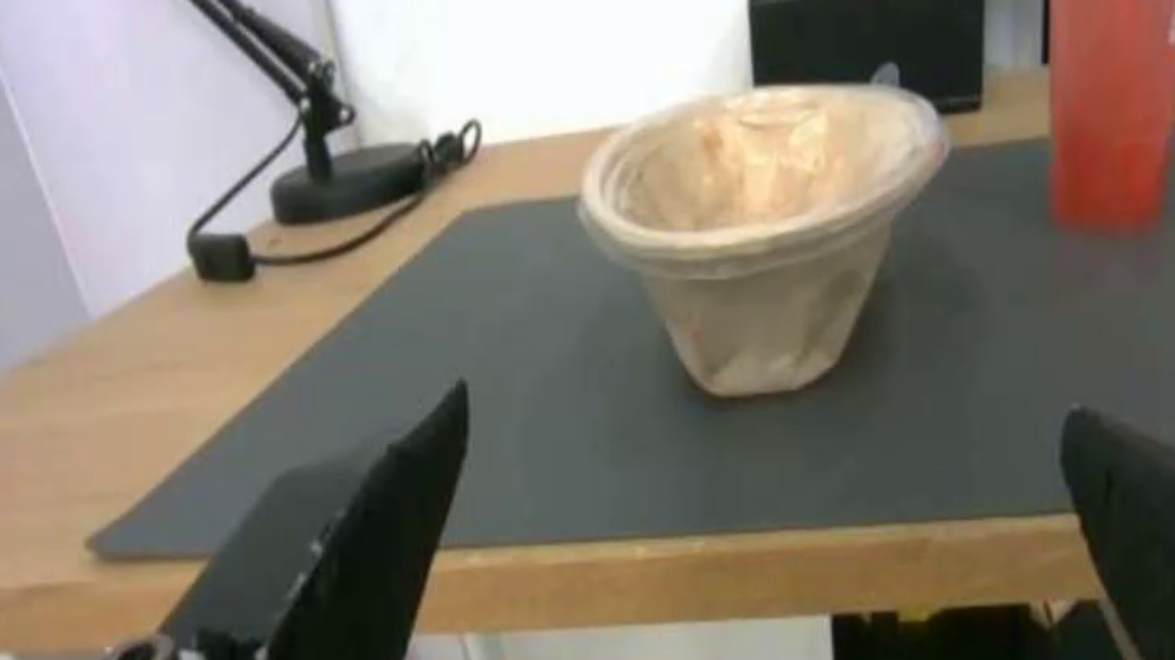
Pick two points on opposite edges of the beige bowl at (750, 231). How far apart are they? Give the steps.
Physical size ≈ 14.7 cm
Edges: (651, 302), (932, 105)
Size in the image = √((932 − 651)² + (302 − 105)²) = 343 px
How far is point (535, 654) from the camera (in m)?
1.197
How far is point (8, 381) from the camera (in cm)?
47.7
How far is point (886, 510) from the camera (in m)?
0.262
